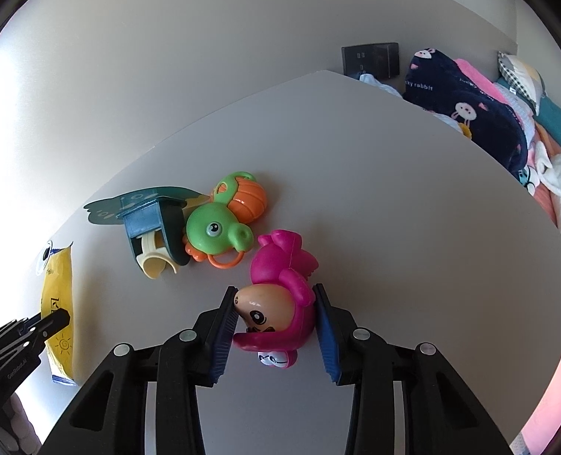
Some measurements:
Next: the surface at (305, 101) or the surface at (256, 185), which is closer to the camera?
the surface at (256, 185)
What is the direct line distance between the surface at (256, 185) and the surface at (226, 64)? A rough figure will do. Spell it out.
nine inches
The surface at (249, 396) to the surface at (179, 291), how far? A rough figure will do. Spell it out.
three inches
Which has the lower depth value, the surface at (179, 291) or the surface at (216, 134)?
the surface at (179, 291)
